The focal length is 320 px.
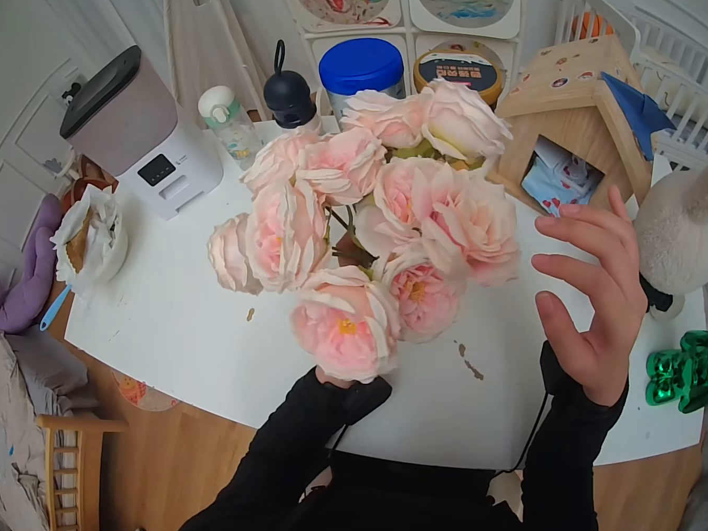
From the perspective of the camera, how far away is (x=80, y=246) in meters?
0.463

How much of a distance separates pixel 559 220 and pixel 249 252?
20.5 centimetres

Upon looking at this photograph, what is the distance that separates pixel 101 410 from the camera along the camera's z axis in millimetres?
1270

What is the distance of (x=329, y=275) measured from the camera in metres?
0.196

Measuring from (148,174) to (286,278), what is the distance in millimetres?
476

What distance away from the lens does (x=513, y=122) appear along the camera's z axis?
1.208ft

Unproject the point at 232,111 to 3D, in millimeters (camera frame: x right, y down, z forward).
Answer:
(-201, -262, 471)

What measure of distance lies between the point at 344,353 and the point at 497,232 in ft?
0.428

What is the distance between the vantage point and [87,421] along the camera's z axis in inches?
43.40

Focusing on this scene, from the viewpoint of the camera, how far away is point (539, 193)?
0.410m

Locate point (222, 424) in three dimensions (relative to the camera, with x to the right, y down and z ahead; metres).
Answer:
(-0.566, 0.699, 1.200)

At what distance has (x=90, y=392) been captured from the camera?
4.390ft

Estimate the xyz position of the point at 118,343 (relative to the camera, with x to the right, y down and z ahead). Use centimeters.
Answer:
(-49.2, 16.5, 52.8)

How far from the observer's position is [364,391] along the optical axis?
13.50 inches

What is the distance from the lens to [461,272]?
181mm

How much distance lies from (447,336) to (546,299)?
27.6 centimetres
